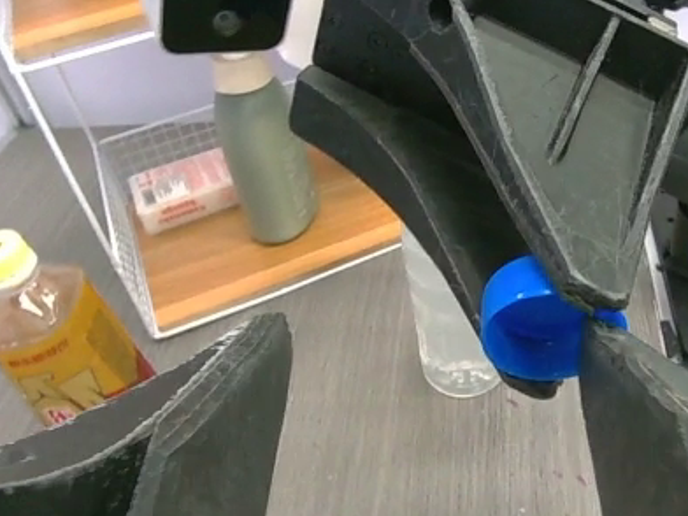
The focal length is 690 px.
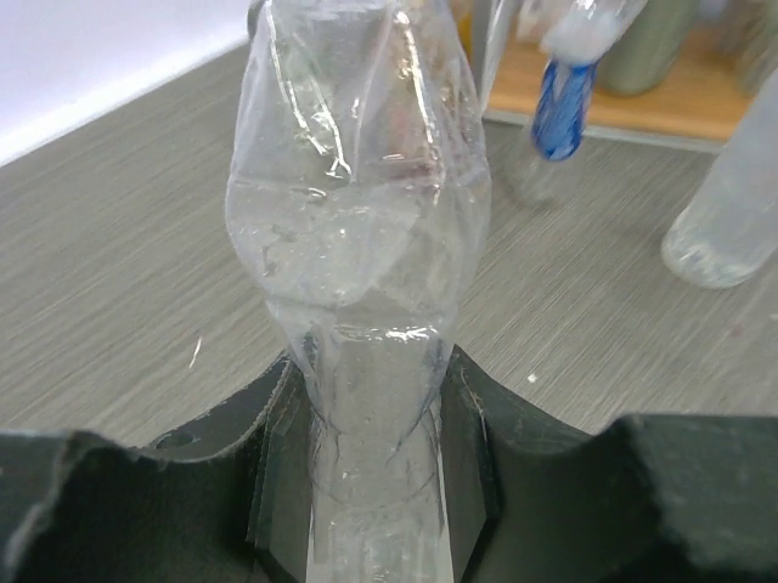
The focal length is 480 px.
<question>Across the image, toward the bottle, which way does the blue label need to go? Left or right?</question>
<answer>Right.</answer>
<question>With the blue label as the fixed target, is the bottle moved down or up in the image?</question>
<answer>Up.</answer>
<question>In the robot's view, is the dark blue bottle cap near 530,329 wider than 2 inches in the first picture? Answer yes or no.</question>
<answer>No.</answer>
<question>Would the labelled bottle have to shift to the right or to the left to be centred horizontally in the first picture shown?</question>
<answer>Left.</answer>
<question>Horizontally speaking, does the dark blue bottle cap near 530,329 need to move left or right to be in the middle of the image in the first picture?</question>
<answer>Left.</answer>
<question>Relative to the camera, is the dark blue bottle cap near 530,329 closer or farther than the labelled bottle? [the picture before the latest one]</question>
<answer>Closer.</answer>
